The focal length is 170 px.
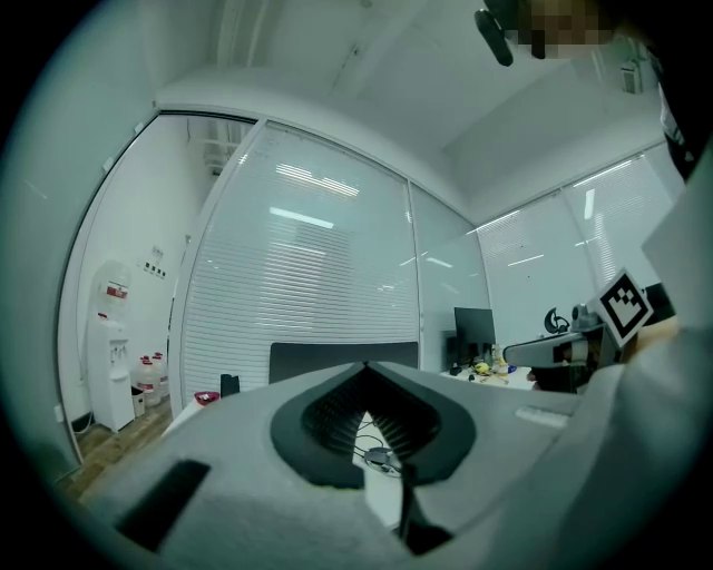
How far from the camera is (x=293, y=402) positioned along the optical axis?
6.0 cm

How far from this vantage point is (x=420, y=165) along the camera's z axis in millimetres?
1611

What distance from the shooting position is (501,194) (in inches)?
62.88

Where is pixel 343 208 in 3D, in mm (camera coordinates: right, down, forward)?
(-100, -445, 975)

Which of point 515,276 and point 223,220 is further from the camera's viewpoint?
point 515,276

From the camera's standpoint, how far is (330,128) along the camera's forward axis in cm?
110.3

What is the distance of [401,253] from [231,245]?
0.995 meters

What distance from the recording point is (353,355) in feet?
2.541

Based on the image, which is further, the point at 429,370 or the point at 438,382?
the point at 429,370

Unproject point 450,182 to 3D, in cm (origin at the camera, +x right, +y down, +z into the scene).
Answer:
(120.7, -132.9, 189.2)

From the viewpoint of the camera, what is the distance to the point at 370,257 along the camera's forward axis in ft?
3.249

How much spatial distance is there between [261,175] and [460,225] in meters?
1.998

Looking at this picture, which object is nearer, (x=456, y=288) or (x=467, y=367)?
(x=467, y=367)

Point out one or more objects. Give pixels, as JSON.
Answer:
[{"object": "mouse", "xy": [382, 457]}]

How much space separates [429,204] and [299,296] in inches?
58.37

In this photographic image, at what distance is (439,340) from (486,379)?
0.422 metres

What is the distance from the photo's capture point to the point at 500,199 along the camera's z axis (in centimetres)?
161.5

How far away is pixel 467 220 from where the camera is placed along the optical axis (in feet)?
6.246
